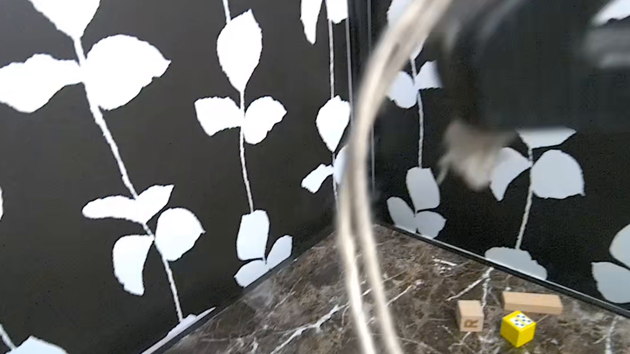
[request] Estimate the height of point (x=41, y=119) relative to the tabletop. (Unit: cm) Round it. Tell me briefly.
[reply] Measured up from the tabletop, point (x=41, y=119) is at 34 centimetres.
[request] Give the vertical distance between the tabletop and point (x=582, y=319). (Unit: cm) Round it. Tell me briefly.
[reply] Point (x=582, y=319) is 0 centimetres above the tabletop.
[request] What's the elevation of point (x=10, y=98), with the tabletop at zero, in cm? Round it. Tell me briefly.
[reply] Measured up from the tabletop, point (x=10, y=98) is at 36 centimetres.
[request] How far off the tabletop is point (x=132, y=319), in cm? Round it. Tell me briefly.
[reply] Point (x=132, y=319) is 5 centimetres above the tabletop.
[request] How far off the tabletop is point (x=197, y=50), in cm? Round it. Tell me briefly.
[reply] Measured up from the tabletop, point (x=197, y=50) is at 37 centimetres.
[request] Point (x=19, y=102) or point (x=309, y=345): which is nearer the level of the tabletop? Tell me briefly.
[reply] Of point (x=19, y=102) and point (x=309, y=345), point (x=309, y=345) is lower.
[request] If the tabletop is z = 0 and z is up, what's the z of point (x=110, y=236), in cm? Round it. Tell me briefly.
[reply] Point (x=110, y=236) is 18 centimetres above the tabletop.
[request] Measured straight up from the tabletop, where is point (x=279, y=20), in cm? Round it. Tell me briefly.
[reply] Measured up from the tabletop, point (x=279, y=20) is at 39 centimetres.
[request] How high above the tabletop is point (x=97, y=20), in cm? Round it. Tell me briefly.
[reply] Point (x=97, y=20) is 42 centimetres above the tabletop.
